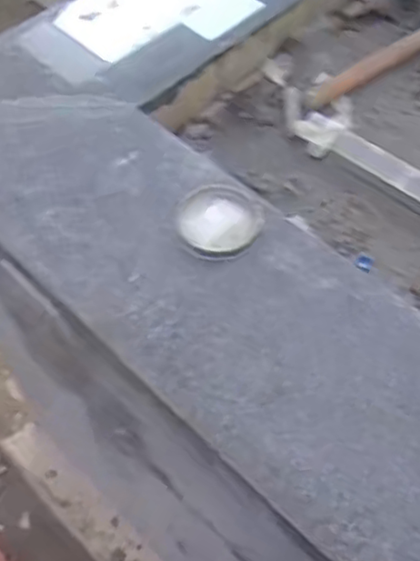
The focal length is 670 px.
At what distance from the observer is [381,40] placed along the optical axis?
3.652 ft

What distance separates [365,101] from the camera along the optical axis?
3.175 feet

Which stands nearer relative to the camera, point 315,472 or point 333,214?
point 315,472

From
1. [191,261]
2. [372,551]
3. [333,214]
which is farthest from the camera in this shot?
[333,214]

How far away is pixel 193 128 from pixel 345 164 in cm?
22.5

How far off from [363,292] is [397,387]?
9.8 cm

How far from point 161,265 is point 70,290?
0.090m

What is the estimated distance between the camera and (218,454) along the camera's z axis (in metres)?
0.557

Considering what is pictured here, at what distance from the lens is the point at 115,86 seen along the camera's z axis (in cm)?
81.9

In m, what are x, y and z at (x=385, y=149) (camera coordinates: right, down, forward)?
(0.235, -0.175, 0.879)

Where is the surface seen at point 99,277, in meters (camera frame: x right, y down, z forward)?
(-0.106, -0.003, 0.648)

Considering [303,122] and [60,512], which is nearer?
[303,122]

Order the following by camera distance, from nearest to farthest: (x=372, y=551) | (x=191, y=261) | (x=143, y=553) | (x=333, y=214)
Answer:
(x=372, y=551) → (x=191, y=261) → (x=333, y=214) → (x=143, y=553)

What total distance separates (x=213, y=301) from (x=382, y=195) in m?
0.325

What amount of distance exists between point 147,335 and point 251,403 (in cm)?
11.1

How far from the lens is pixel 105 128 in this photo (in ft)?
2.536

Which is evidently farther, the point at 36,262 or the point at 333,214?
the point at 333,214

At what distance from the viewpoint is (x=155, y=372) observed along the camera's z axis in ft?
1.936

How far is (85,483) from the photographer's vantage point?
61.05 inches

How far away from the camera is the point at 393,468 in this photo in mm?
551

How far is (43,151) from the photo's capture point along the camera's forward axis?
29.74 inches

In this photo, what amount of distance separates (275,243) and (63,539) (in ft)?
4.402

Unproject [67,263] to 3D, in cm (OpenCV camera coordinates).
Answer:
(-13.9, -1.7, 65.8)
